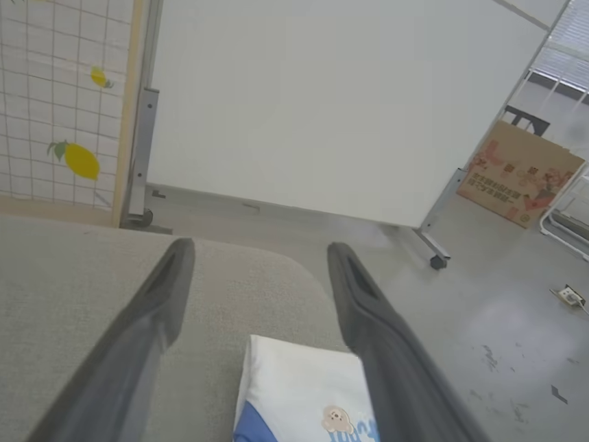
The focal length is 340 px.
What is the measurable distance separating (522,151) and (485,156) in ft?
0.639

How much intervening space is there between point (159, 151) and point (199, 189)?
6.97 inches

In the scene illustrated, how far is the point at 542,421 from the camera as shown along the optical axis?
0.931 m

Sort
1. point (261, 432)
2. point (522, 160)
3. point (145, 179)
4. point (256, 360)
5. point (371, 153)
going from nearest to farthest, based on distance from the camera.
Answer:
1. point (261, 432)
2. point (256, 360)
3. point (145, 179)
4. point (371, 153)
5. point (522, 160)

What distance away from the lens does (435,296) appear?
4.089 feet

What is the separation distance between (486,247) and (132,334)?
1.992 m

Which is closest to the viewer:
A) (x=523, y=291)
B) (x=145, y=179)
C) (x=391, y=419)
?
(x=391, y=419)

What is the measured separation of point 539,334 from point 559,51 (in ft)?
7.550

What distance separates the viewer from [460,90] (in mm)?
1142

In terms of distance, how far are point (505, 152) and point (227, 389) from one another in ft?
8.132

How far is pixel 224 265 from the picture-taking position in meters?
0.414

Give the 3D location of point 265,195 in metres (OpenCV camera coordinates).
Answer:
(-0.101, -0.085, 1.159)

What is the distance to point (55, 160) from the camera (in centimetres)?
74.1

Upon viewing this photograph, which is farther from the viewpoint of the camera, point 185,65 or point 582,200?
point 582,200

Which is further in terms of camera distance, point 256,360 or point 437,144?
point 437,144

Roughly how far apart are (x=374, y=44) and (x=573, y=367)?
119.9cm

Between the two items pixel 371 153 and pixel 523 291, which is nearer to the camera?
pixel 371 153

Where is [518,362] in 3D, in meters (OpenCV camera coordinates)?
(0.670, 0.426, 1.099)

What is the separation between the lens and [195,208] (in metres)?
1.167

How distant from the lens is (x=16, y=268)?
0.925ft

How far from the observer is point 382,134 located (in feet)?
3.783

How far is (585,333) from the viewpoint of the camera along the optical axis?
1409mm

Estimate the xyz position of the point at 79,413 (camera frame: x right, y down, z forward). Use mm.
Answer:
(-34, 31, 50)
